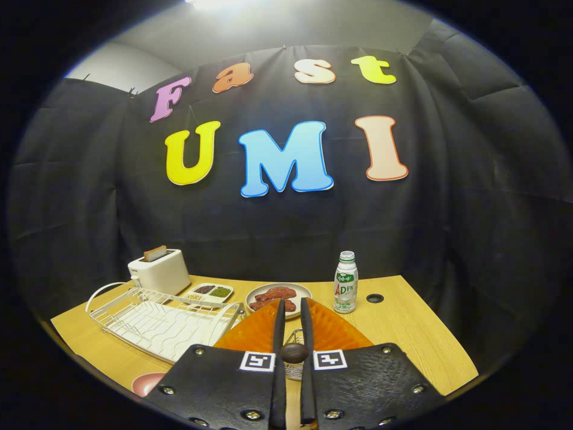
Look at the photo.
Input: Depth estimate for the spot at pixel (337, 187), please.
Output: ~0.66 m
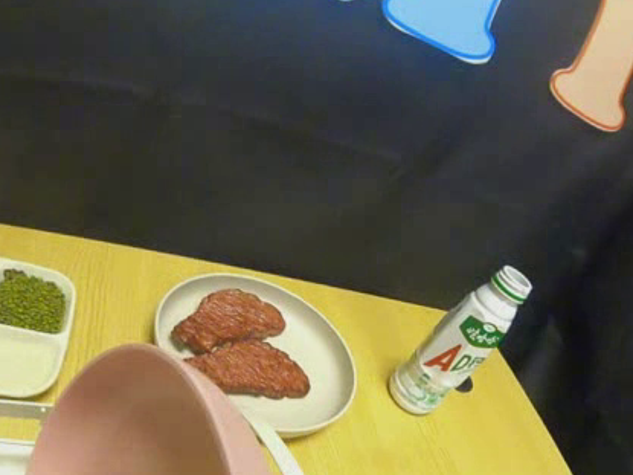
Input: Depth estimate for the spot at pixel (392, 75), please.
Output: ~0.54 m
